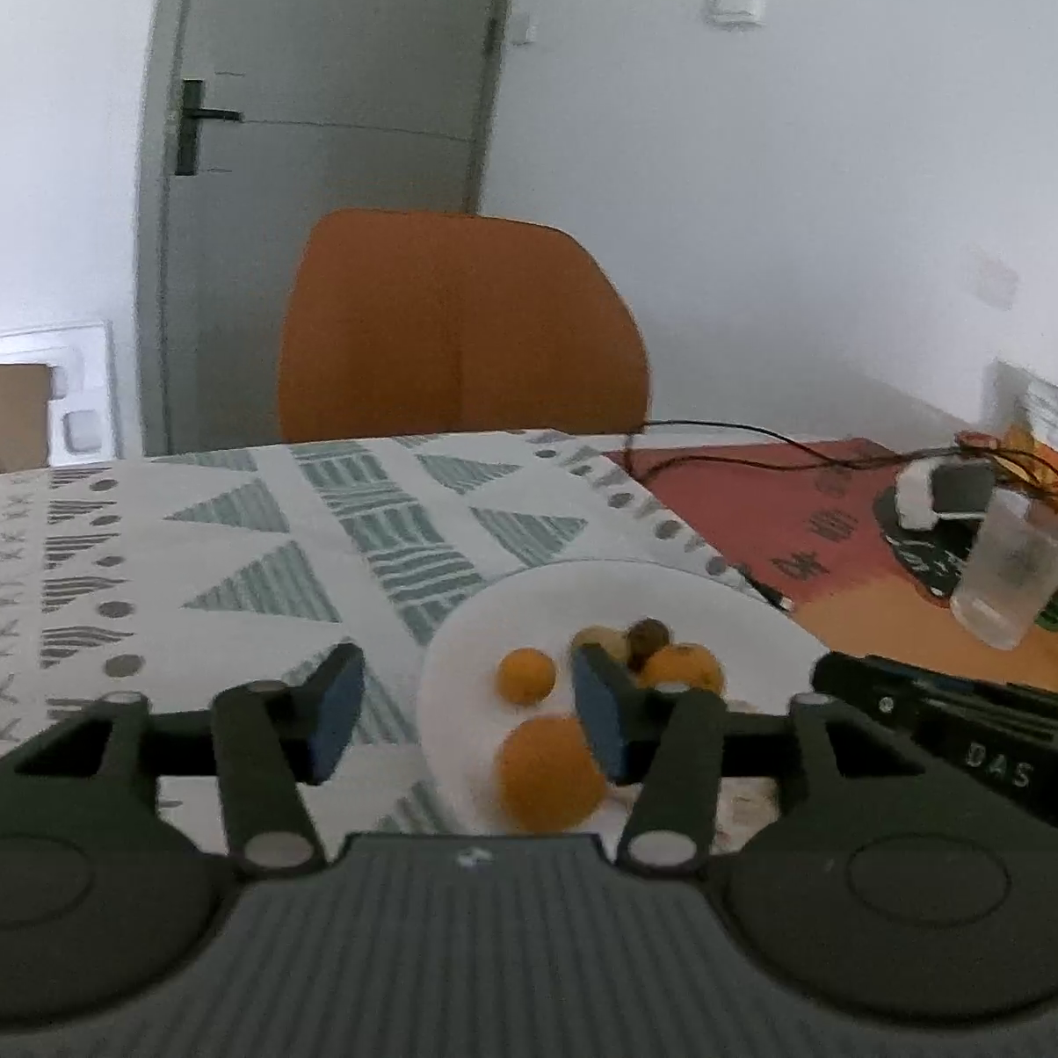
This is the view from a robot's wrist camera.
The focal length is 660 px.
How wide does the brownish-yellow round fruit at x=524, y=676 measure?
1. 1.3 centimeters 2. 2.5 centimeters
2
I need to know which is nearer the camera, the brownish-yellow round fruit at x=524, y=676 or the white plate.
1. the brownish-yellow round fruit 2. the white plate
1
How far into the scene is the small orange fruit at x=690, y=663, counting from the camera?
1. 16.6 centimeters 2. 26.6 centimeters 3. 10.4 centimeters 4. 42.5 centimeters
2
